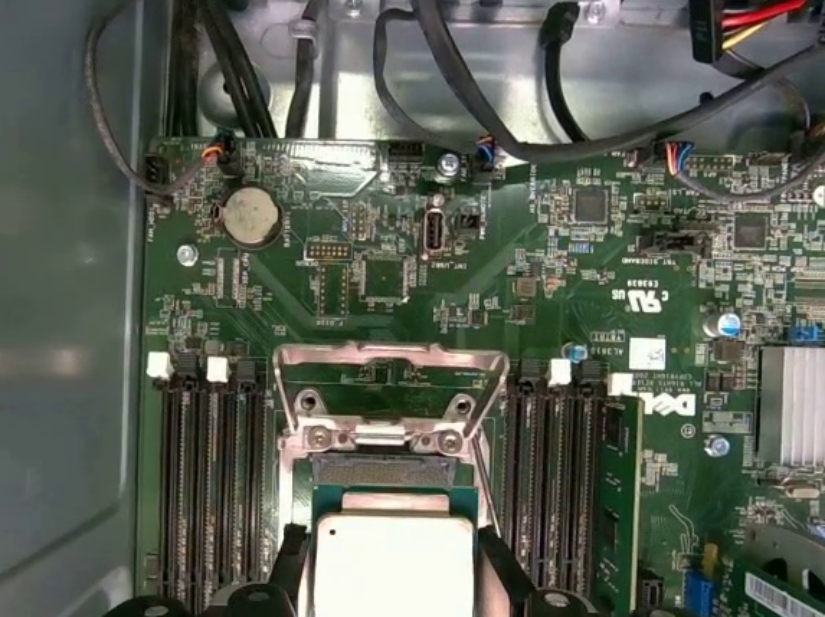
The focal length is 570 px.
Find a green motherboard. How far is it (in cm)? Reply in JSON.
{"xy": [631, 295], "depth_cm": 20.7}
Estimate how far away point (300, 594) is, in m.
0.119
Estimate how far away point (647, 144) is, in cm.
20.3
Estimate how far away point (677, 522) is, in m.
0.208
